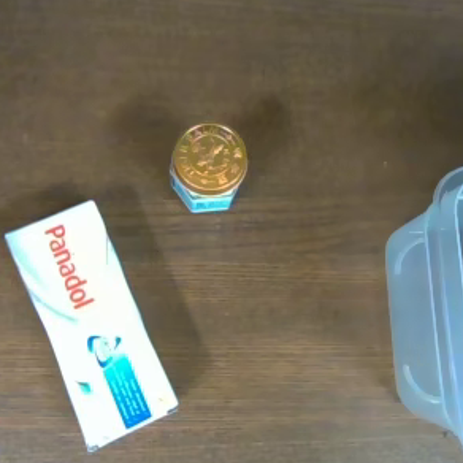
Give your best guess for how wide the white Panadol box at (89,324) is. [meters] 0.047
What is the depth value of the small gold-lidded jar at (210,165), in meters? 0.271
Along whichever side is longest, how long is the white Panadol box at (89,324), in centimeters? 12.0
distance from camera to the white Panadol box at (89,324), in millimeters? 265
